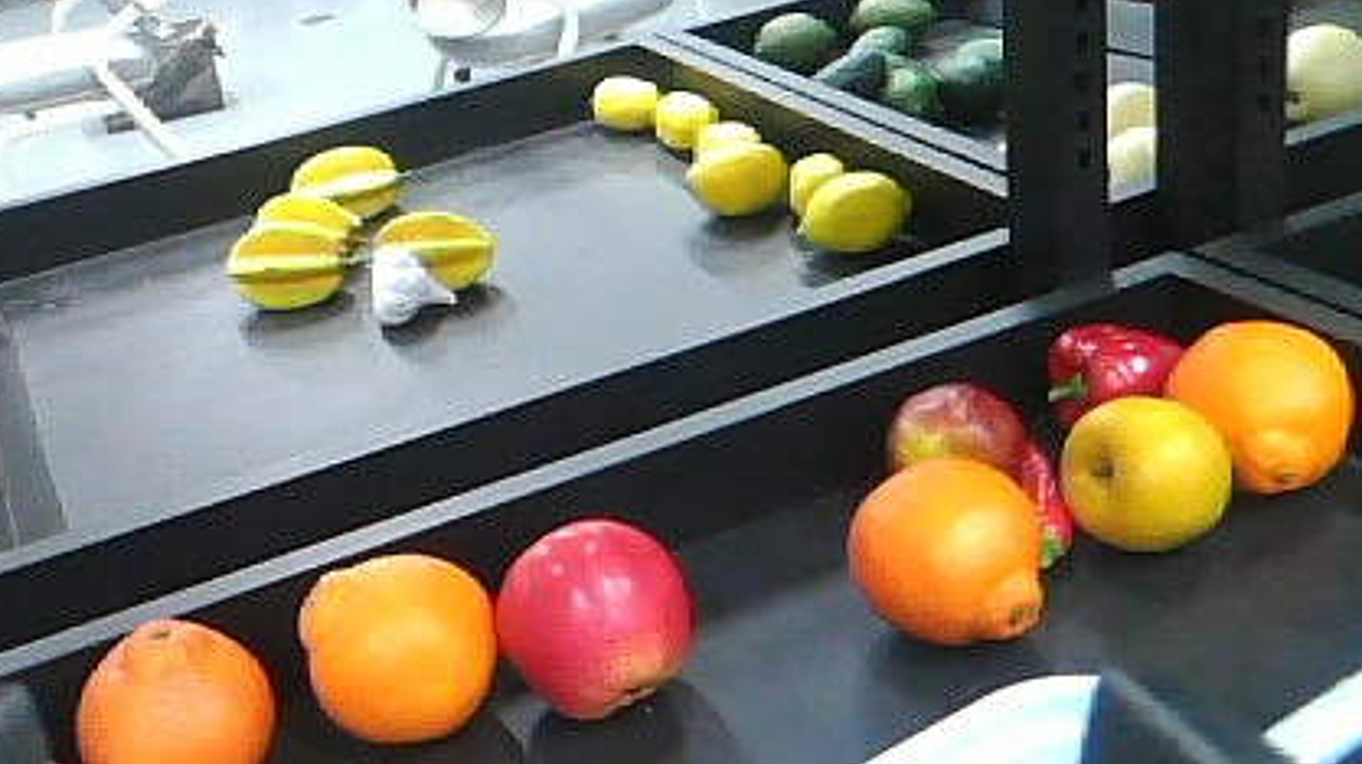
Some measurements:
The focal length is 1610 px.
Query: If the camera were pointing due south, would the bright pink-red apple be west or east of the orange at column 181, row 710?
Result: West.
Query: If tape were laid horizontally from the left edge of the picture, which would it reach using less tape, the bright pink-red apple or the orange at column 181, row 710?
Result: The orange.
